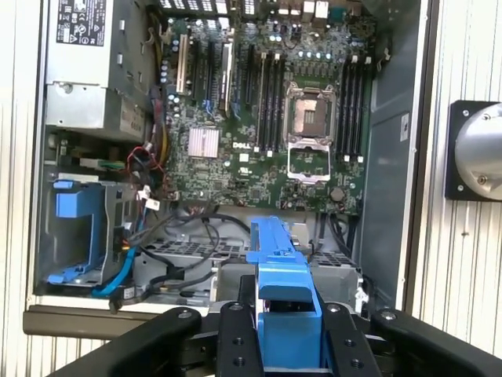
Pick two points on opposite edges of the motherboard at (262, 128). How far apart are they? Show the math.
Physical span ≈ 28.9 cm
Edges: (257, 206), (271, 16)
Apparent span = √((271 - 257)² + (206 - 16)²) = 191 px
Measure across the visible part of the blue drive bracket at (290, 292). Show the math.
Physical span ≈ 1.9 cm
Edges: (258, 297), (315, 289)
Apparent span = √((315 - 258)² + (297 - 289)²) = 58 px
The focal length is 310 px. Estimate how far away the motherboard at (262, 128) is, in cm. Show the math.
Distance = focal length · physical span / apparent span = 310 · 28.9 / 191 = 46.9 cm
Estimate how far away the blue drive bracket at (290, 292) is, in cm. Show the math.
Distance = focal length · physical span / apparent span = 310 · 1.9 / 58 = 10.2 cm
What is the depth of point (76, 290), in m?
0.334
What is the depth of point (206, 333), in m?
0.098
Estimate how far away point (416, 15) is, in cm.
33.1
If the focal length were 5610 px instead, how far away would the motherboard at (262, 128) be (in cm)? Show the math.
Distance = focal length · physical span / apparent span = 5610 · 28.9 / 191 = 848.8 cm
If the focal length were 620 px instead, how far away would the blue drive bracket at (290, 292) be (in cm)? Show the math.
Distance = focal length · physical span / apparent span = 620 · 1.9 / 58 = 20.3 cm
